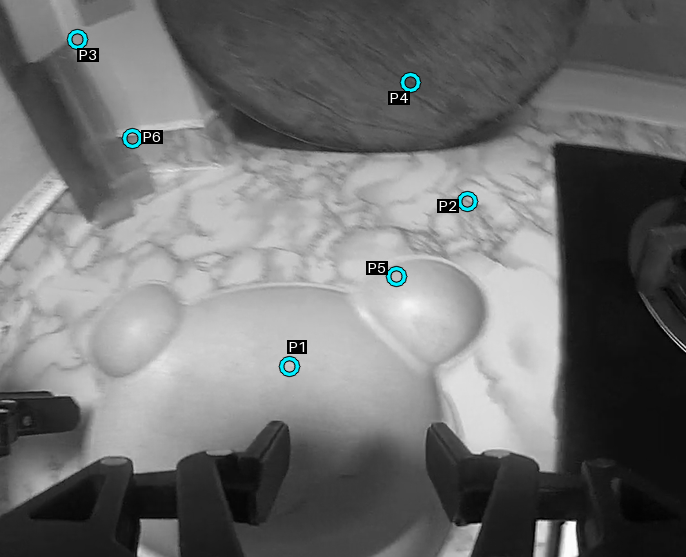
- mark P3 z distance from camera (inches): 17
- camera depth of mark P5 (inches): 10
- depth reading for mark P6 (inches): 20
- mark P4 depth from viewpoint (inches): 16
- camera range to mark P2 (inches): 15
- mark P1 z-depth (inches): 10
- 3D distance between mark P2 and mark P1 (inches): 9
